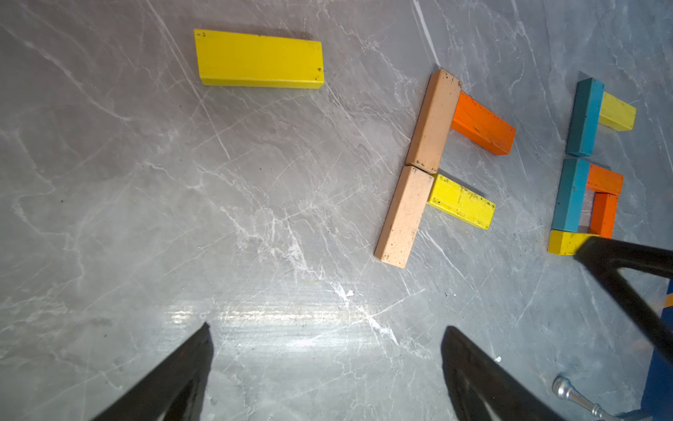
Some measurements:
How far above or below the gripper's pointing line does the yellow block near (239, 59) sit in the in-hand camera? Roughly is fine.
Up by 10 centimeters.
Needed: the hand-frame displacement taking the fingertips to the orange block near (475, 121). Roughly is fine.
Right by 15 centimeters; up by 5 centimeters; forward by 19 centimeters.
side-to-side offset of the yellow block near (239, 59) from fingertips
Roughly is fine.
Left by 6 centimeters.
